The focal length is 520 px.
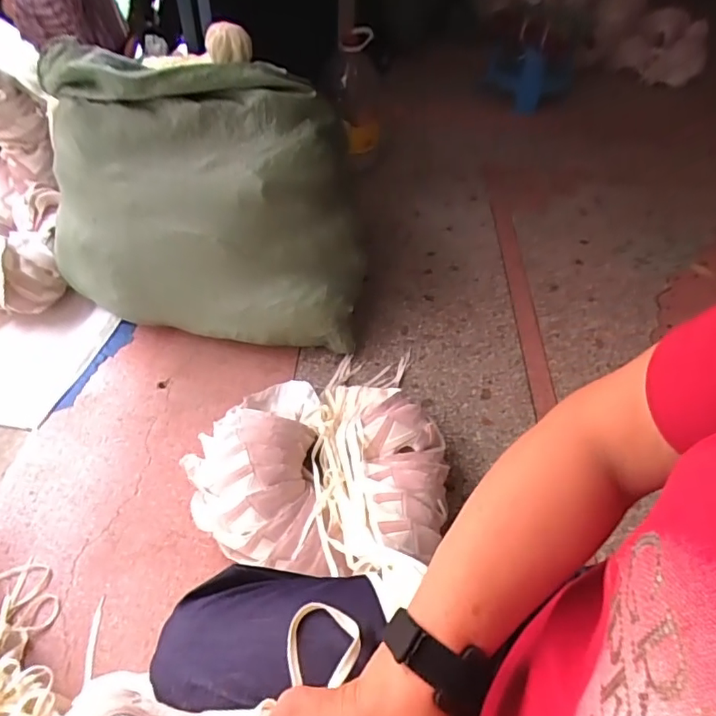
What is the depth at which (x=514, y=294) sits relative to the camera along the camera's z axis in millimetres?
1436

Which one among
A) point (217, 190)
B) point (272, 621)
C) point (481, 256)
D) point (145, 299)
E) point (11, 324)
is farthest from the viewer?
point (481, 256)

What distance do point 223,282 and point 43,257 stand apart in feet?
1.678

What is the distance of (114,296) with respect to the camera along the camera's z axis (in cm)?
109.9

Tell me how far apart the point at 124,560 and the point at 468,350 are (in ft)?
2.801

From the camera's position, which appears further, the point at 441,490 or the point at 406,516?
the point at 441,490

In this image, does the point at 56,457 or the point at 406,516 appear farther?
the point at 56,457

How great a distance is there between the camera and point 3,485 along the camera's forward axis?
96.6cm

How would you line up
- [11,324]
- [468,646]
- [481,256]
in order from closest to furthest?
[468,646] → [11,324] → [481,256]

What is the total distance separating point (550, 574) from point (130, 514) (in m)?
0.845

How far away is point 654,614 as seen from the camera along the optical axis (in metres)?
0.163

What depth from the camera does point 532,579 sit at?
0.284m

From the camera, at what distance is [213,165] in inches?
38.24

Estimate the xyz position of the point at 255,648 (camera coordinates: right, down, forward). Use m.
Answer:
(-0.077, 0.218, 0.388)

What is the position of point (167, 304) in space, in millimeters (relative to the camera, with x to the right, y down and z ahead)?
(-407, -115, 1108)

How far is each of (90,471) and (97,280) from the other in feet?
1.338

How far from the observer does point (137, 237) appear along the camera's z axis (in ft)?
3.404

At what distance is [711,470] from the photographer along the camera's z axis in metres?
0.186

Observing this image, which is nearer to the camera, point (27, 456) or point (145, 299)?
point (27, 456)

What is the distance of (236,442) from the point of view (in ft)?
2.782

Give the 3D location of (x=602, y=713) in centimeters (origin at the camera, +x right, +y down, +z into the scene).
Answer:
(9.0, 13.1, 19.1)

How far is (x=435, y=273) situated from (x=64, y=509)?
1.055 meters

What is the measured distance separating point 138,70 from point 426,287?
832mm
